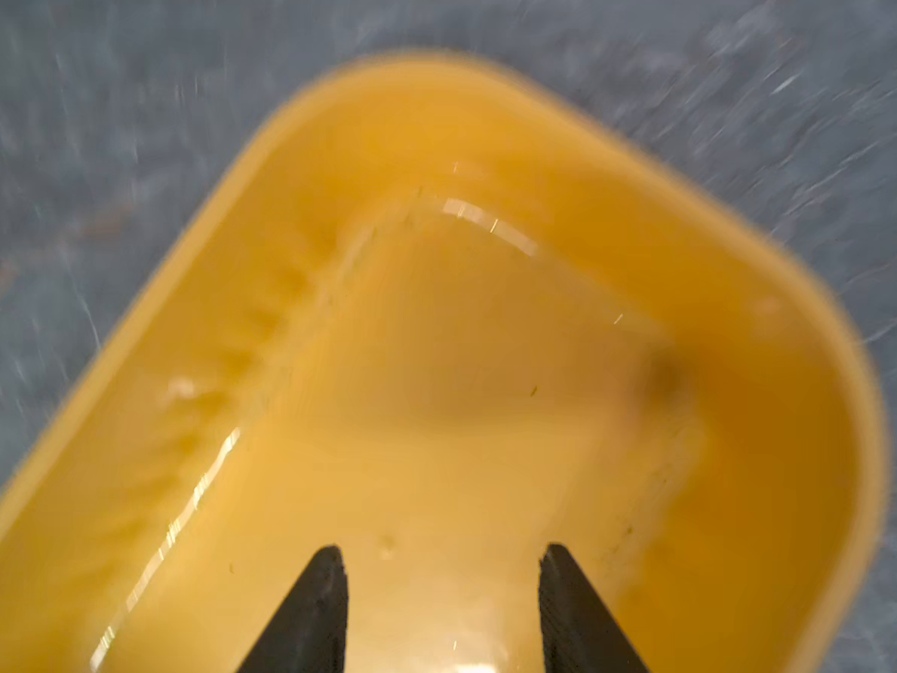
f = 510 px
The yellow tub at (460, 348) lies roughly 94 mm from the fingertips.
